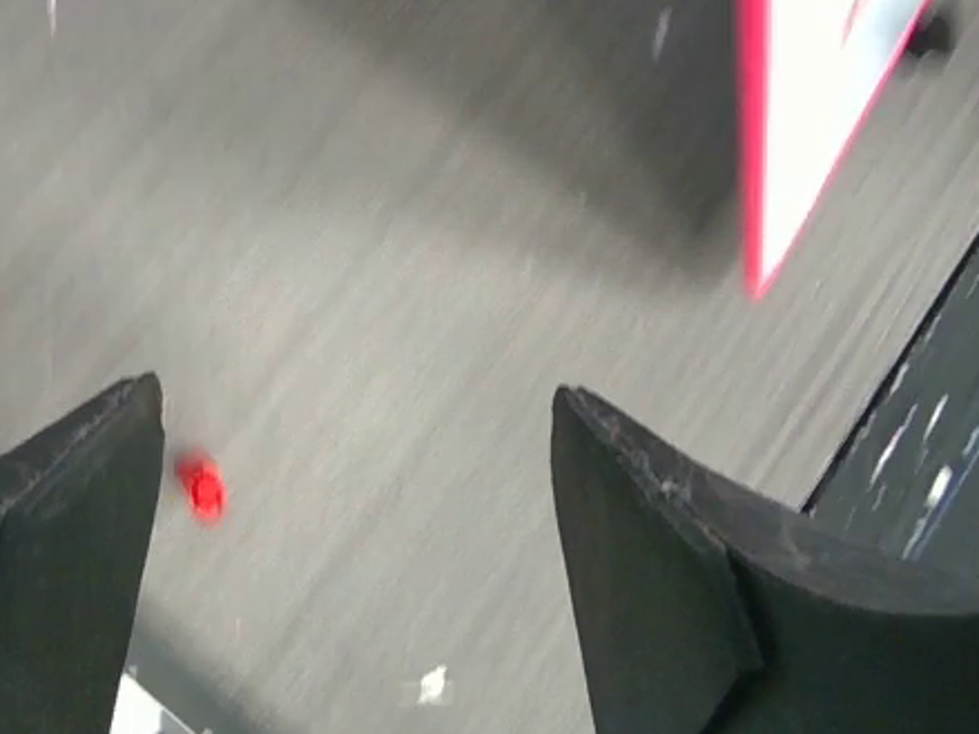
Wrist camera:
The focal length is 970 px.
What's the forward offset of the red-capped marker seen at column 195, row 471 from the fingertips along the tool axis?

Roughly 3.4 inches.

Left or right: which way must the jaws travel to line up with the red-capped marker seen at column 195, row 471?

I'd say left.

